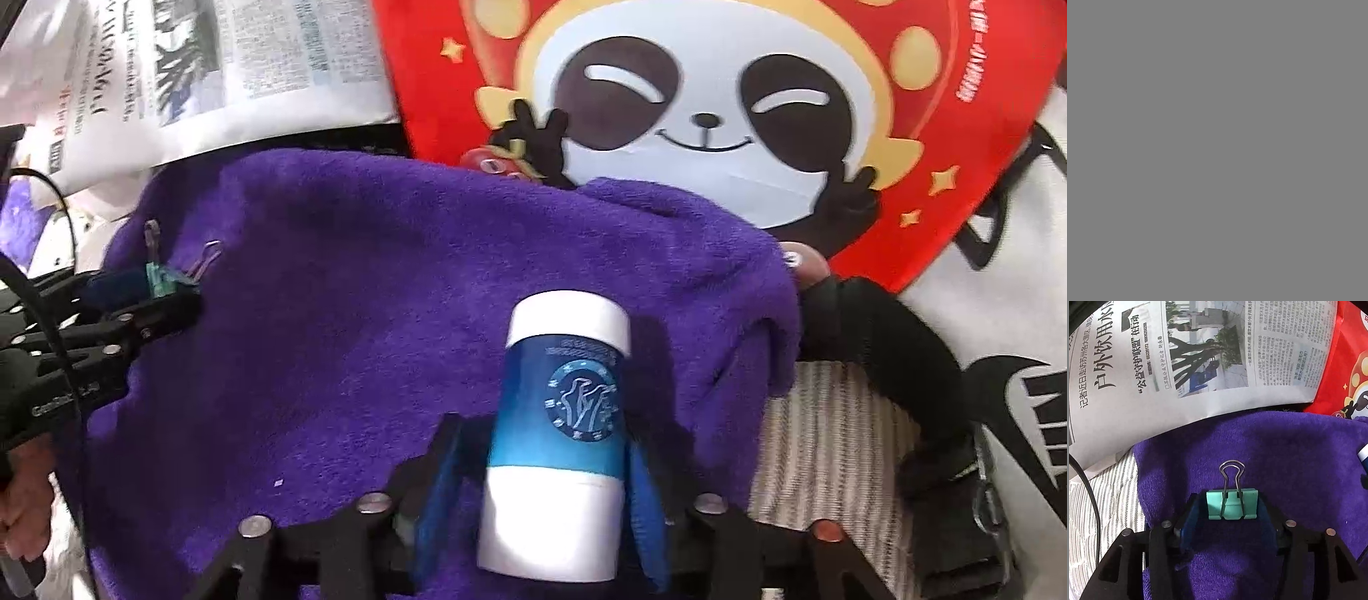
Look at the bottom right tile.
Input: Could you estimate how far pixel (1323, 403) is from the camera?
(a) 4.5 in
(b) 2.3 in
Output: (a) 4.5 in
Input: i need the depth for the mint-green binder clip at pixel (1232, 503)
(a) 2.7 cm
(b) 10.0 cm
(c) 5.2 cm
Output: (b) 10.0 cm
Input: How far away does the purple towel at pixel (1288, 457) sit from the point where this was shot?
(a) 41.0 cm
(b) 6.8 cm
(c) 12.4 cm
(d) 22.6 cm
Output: (c) 12.4 cm
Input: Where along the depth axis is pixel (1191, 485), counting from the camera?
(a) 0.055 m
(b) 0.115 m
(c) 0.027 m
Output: (b) 0.115 m
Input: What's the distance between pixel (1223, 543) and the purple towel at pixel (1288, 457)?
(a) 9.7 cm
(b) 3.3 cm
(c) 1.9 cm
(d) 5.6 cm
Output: (a) 9.7 cm
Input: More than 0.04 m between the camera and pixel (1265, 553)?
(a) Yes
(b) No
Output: (a) Yes
